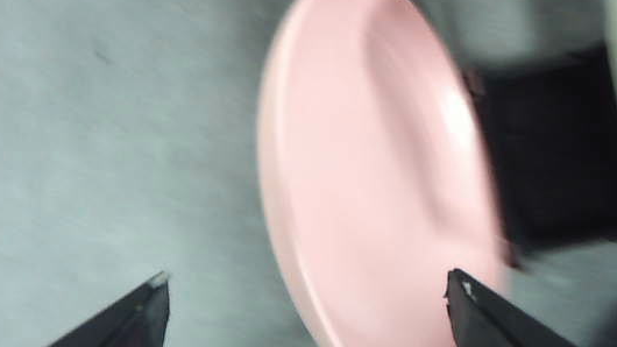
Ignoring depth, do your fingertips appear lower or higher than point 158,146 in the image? lower
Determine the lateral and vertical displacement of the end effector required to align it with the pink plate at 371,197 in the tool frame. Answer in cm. 3.1 centimeters to the right and 4.2 centimeters down
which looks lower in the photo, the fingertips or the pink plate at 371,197 the fingertips
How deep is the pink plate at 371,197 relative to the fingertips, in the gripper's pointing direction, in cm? 14.4 centimeters
